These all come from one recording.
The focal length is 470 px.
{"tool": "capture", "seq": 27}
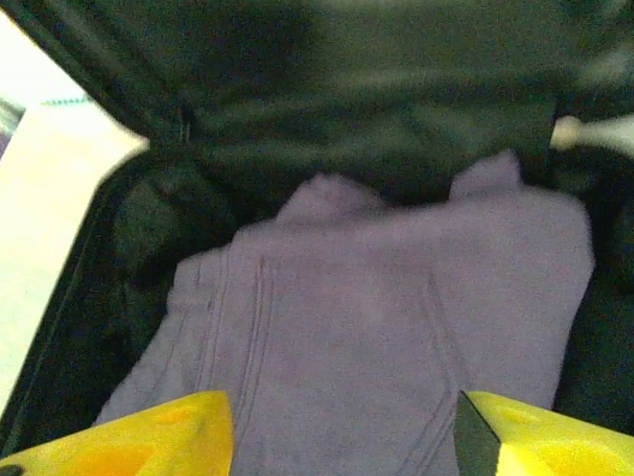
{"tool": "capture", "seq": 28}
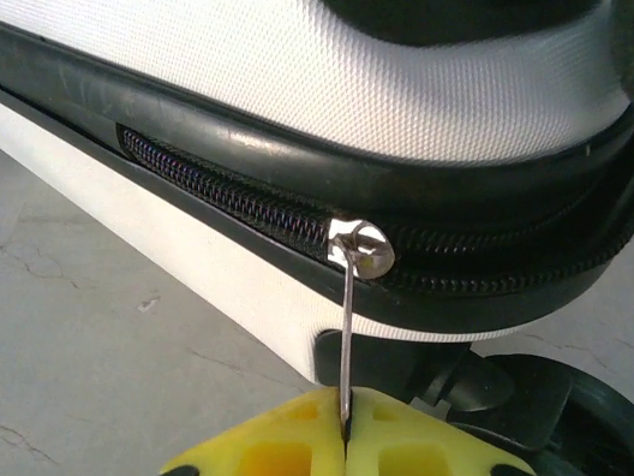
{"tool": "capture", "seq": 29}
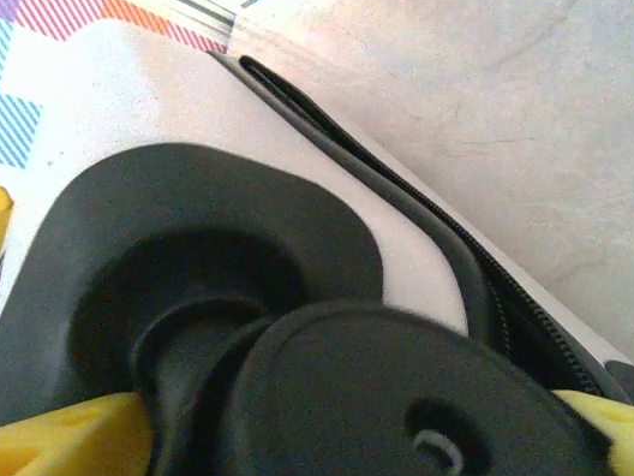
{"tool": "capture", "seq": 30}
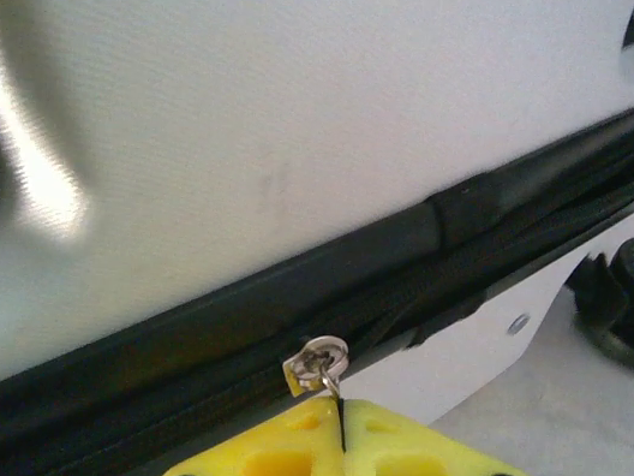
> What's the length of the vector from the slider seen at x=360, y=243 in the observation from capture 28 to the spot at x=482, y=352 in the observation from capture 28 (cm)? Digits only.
14.3
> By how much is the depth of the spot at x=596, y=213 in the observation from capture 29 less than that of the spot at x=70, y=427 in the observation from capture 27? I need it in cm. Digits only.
11.9
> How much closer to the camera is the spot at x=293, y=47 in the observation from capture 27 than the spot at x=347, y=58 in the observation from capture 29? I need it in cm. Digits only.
14.5
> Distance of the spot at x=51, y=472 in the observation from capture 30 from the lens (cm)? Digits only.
8.1
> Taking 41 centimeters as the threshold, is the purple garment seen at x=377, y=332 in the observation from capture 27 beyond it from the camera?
No.
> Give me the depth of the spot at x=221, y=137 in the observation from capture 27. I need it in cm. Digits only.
33.3
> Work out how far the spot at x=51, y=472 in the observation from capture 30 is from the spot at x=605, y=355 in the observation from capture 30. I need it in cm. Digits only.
23.9
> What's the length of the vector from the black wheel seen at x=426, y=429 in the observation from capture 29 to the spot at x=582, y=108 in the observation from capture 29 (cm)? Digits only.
21.6
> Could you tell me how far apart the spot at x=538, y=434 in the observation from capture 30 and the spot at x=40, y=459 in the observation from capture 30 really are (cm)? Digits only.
19.3
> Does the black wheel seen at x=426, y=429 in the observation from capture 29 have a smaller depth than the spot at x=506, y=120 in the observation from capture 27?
Yes.
